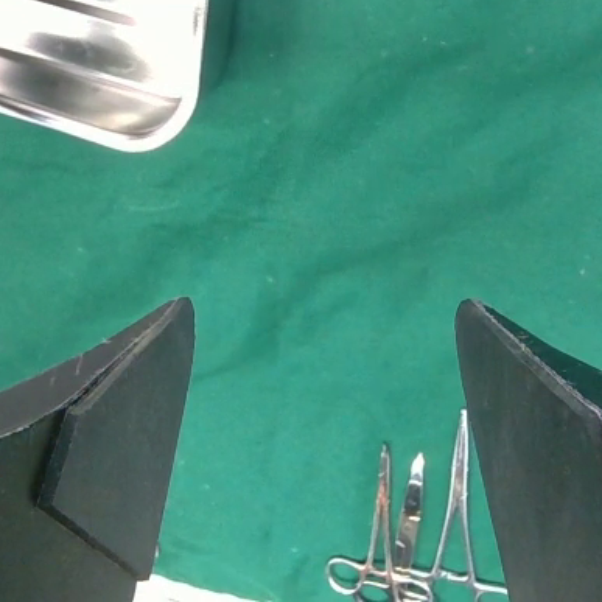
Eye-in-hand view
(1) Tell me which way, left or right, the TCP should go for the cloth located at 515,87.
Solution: right
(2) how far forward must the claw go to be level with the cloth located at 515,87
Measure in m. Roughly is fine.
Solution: 0.10 m
